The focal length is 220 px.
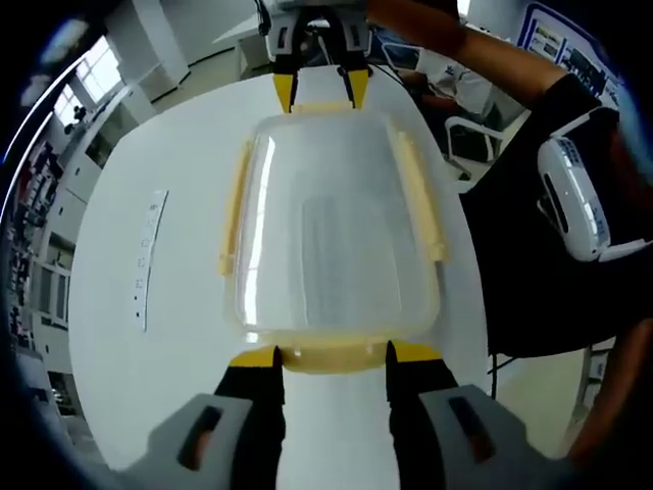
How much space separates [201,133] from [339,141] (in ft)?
1.46

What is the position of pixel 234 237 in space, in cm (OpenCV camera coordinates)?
(-6.8, -0.5, 14.0)

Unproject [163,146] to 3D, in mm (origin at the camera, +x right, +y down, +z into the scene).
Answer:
(-473, -277, 419)

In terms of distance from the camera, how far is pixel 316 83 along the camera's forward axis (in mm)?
447

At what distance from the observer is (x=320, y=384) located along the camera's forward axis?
0.23 metres

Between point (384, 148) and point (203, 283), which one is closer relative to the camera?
point (384, 148)

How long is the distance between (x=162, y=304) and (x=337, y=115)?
14.94 inches

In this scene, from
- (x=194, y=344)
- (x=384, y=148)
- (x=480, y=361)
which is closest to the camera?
(x=384, y=148)

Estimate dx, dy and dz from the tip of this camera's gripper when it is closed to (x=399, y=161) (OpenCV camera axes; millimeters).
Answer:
(60, -121, 42)

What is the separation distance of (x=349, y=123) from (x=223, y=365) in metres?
0.34

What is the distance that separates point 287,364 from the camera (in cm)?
10.6

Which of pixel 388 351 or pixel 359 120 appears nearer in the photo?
pixel 388 351

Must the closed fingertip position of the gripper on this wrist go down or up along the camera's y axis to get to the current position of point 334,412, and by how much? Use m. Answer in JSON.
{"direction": "down", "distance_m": 0.163}

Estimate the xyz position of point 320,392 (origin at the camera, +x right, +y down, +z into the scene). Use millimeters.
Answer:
(-14, 184, 224)

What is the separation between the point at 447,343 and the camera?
0.768 ft

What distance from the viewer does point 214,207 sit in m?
0.33

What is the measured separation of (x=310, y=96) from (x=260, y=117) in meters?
0.13

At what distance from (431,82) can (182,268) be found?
3.478ft

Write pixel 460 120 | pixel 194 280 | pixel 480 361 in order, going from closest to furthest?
pixel 480 361 < pixel 194 280 < pixel 460 120

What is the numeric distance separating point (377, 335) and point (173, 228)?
1.272ft

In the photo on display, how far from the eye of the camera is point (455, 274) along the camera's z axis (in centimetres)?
26.6

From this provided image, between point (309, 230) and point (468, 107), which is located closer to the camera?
point (309, 230)

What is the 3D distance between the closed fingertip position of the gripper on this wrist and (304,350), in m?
0.02

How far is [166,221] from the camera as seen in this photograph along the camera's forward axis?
32.7 centimetres

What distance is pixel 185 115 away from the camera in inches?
18.22

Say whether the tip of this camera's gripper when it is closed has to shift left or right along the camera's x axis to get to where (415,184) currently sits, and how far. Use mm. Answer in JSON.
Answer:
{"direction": "right", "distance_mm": 67}

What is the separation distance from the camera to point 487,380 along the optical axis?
8.07 inches
